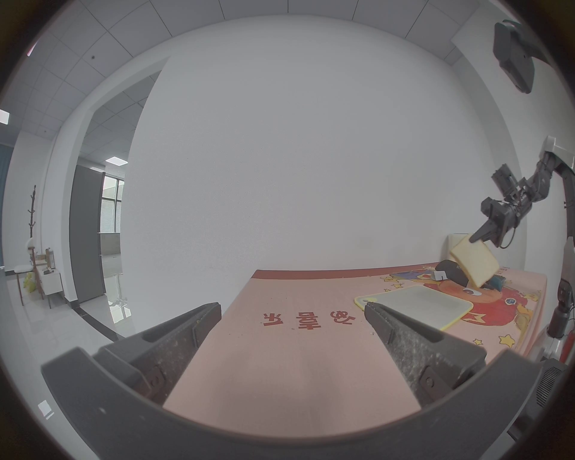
In this image, the depth of the surface at column 296, row 344 is roughly 198 millimetres.
Along the camera's viewing axis, the surface at column 194, row 117 is 577 millimetres out.
The surface at column 168, row 209 is at a depth of 610 millimetres.
The distance separating the surface at column 416, row 307 and the surface at column 194, row 117 is roughly 1058 millimetres.
As for the surface at column 374, row 211 and the surface at column 416, row 307, the farther away is the surface at column 374, row 211.
The distance from the surface at column 359, row 197 to the surface at column 423, row 157 is 475 millimetres.
The surface at column 423, row 157 is at a depth of 605 millimetres.
